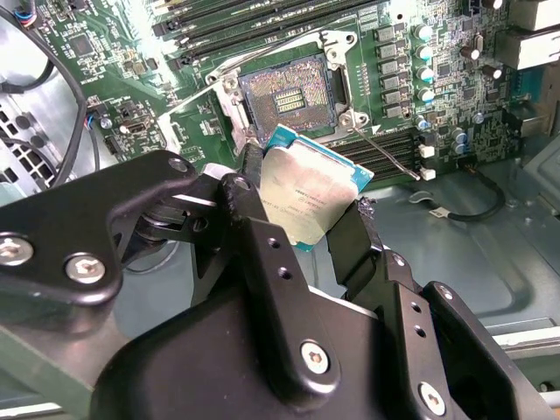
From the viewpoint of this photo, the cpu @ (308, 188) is 14 cm away.
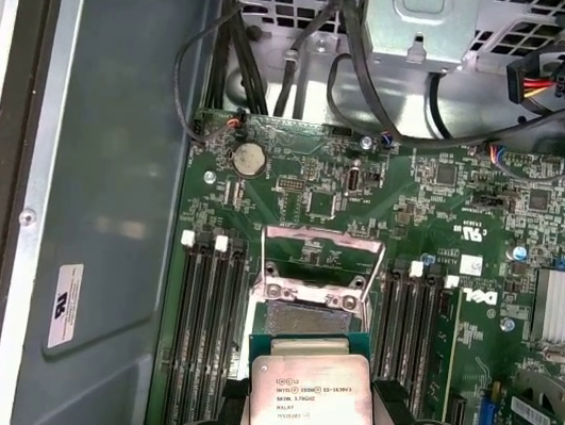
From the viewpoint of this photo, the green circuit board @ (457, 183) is 26 cm away.
